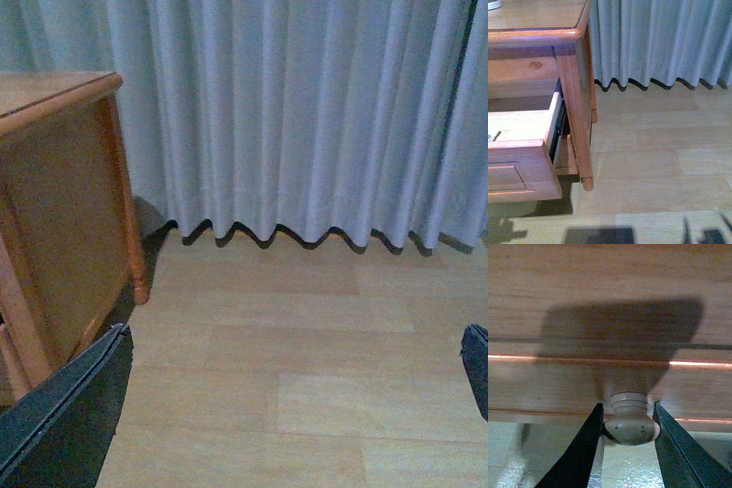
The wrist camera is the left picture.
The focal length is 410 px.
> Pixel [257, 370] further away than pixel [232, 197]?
no
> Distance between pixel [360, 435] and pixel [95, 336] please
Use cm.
approximately 50.2 centimeters
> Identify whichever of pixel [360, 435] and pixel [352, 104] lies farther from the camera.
pixel [352, 104]
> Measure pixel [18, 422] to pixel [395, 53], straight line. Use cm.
approximately 94.5 centimeters
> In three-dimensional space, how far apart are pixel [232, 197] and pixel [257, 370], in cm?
approximately 47.7 centimeters
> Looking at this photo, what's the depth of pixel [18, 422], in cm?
approximately 6.9 centimeters
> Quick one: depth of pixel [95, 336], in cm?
approximately 76.1 centimeters
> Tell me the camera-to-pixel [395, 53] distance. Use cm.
approximately 83.3 centimeters
